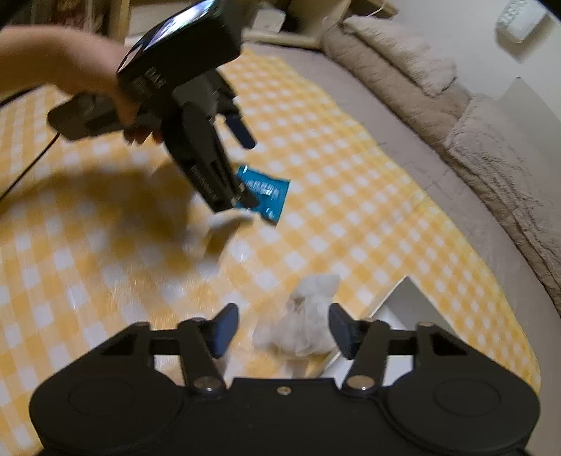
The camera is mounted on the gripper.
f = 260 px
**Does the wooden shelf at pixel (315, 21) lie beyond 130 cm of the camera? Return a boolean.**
False

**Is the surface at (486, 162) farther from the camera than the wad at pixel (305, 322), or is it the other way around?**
The surface at (486, 162).

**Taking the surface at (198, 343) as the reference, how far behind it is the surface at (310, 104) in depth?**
38.5 cm.

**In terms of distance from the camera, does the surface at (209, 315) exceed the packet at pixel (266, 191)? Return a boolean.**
False

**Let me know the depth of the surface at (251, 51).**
50.9 cm.

